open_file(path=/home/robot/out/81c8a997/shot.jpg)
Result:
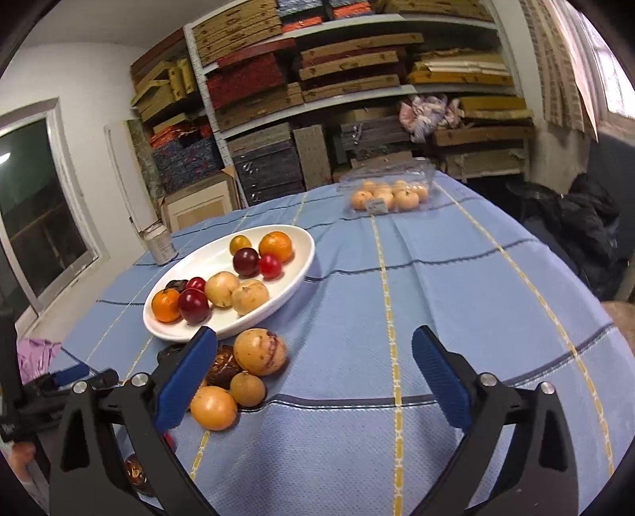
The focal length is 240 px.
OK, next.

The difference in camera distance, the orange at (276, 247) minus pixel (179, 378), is twenty-five centimetres.
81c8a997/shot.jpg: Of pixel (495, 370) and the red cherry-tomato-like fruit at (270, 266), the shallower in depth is pixel (495, 370).
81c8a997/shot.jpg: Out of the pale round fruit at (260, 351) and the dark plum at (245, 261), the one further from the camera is the dark plum.
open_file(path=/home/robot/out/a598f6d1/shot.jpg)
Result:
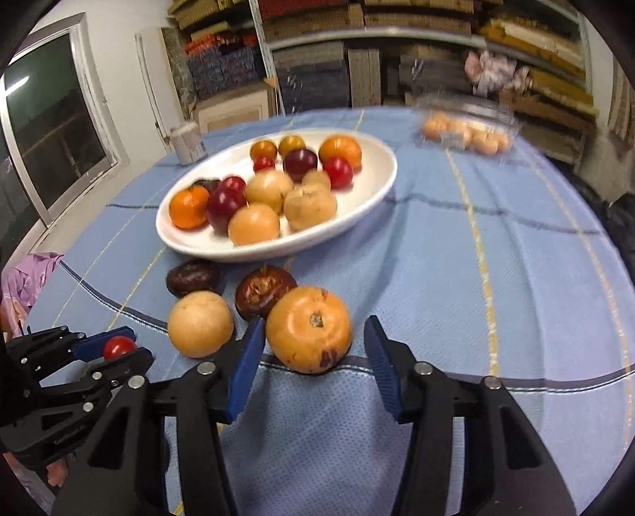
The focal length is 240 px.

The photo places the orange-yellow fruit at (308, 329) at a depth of eleven centimetres.
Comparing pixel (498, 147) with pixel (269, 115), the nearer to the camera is pixel (498, 147).
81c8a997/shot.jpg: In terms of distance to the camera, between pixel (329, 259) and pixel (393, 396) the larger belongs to pixel (329, 259).
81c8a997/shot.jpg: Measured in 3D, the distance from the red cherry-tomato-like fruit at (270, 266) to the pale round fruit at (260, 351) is fourteen centimetres.
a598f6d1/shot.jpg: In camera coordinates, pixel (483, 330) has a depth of twelve centimetres.
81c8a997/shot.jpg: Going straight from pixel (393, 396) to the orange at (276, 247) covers twenty-four centimetres.
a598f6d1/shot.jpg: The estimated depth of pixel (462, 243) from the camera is seventeen centimetres.
